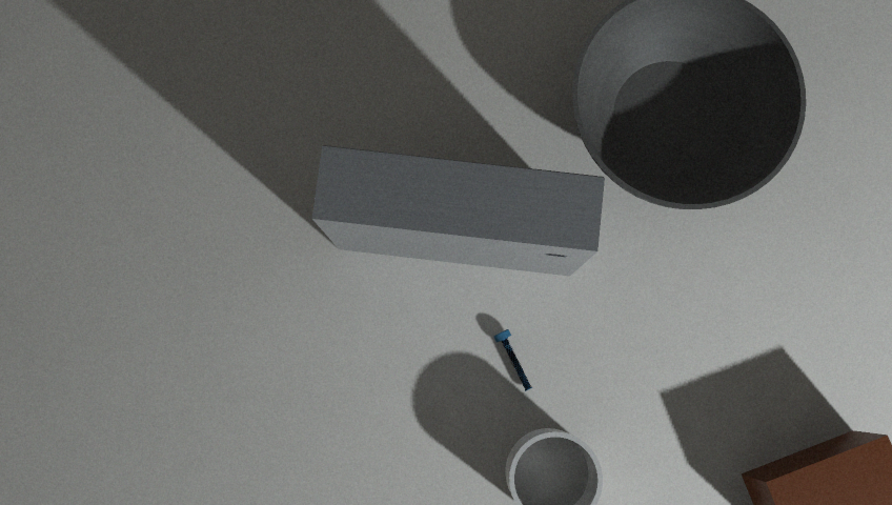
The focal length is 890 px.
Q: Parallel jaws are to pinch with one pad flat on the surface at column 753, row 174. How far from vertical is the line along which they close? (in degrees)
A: 63°
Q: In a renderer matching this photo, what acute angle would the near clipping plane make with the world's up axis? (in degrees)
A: 82°
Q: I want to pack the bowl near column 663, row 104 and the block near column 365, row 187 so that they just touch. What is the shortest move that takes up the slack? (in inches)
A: 0.5 in
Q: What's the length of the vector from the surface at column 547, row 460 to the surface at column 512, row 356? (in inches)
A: 1.9 in
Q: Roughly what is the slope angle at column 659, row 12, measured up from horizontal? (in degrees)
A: 61°
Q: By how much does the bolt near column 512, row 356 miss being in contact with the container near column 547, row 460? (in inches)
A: 0.7 in
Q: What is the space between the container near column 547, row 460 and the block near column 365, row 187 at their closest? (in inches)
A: 2.7 in
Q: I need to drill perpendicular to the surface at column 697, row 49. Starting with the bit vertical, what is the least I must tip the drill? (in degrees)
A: 46°
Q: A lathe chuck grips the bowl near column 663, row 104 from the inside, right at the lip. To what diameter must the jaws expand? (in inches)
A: 3.7 in
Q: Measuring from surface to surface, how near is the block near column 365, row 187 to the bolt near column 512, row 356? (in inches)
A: 1.1 in
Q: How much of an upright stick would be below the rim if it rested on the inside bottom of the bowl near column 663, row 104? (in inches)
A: 1.2 in
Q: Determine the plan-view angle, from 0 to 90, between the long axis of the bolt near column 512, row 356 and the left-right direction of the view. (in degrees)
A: 64°
